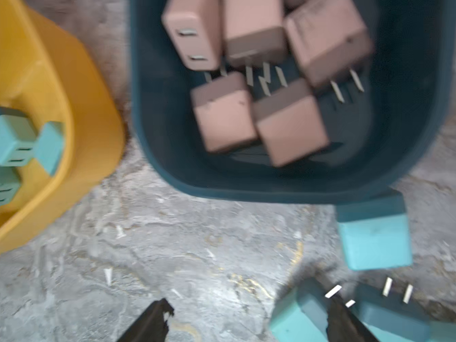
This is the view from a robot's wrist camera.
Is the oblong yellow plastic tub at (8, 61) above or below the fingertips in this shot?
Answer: Above.
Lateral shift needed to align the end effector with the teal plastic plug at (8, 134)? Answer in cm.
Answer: left by 25.0
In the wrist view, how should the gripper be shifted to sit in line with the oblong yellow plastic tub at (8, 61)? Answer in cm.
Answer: left by 25.0 and up by 9.0
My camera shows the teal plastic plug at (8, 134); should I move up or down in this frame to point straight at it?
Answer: up
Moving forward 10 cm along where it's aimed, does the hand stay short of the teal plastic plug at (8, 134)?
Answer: Yes.
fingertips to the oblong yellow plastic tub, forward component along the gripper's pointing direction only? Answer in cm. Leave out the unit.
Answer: 19.7
